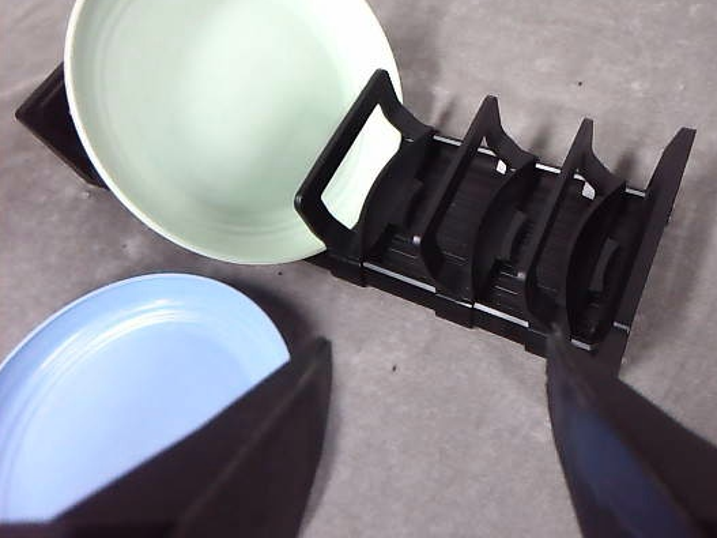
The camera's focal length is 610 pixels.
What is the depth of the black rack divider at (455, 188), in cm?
32.4
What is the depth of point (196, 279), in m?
0.38
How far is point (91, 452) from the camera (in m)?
0.35
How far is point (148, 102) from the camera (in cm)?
33.4
